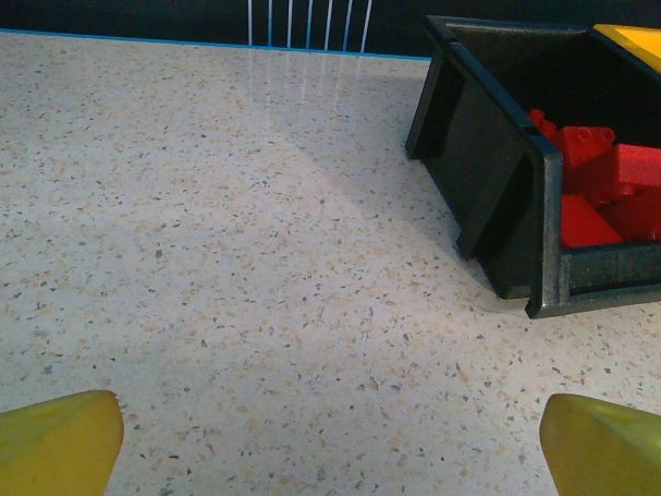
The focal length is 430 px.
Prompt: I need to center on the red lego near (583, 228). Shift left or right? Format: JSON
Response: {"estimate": "right"}

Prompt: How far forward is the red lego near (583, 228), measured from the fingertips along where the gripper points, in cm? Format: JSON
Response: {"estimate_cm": 13}

